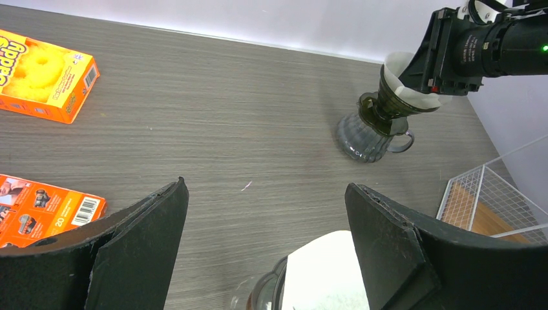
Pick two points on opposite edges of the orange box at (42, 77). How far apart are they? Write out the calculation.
Physical span ≈ 11.0 cm
Endpoints: (31, 115), (52, 44)
Span in pixels = √((52 - 31)² + (115 - 44)²) = 74 px
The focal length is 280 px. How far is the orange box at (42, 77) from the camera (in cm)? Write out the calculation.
Depth = focal length · physical span / span in pixels = 280 · 11.0 / 74 = 41.6 cm
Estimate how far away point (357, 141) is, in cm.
51.2
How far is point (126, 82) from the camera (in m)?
0.47
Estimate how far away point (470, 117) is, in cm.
74.7
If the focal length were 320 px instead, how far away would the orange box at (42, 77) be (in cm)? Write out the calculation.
Depth = focal length · physical span / span in pixels = 320 · 11.0 / 74 = 47.6 cm
